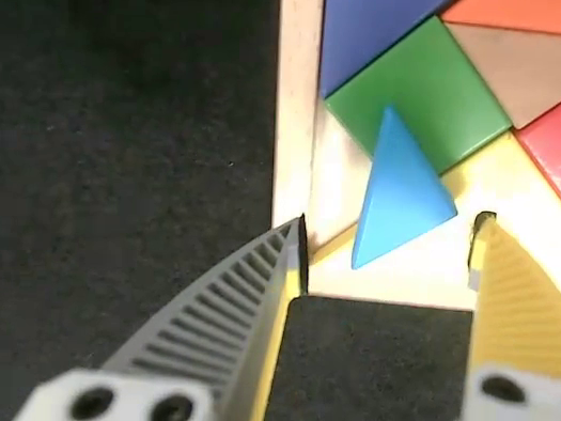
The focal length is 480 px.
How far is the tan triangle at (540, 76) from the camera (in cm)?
12.6
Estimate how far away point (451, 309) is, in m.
0.163
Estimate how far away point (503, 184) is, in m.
0.138
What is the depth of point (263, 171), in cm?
14.6
